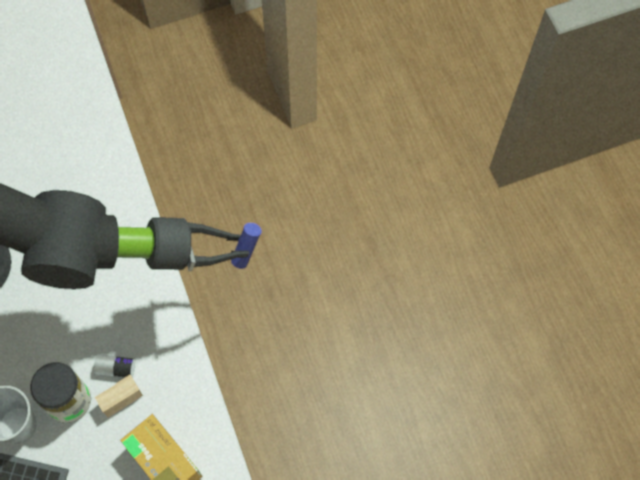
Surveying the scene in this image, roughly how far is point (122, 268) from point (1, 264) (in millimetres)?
202

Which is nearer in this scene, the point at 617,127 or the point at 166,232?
the point at 166,232

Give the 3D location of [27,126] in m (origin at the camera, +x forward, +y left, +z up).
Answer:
(1.873, 0.536, 0.208)

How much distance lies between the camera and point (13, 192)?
4.644 ft

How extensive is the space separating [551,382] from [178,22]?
1.498m

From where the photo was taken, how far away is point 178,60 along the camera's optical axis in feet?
9.853

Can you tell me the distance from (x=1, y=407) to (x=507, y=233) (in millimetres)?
1570

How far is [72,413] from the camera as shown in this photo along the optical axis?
1624 mm

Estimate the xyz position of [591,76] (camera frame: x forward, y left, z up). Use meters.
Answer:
(2.399, -0.637, 0.383)

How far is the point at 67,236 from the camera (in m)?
1.419

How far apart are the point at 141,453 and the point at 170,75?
162.5cm

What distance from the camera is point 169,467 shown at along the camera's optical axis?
5.173ft

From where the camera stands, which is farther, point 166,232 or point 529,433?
point 529,433

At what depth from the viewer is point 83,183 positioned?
72.06 inches

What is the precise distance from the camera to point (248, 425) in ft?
8.523

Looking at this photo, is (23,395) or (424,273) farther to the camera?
(424,273)

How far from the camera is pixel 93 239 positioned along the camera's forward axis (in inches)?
56.92
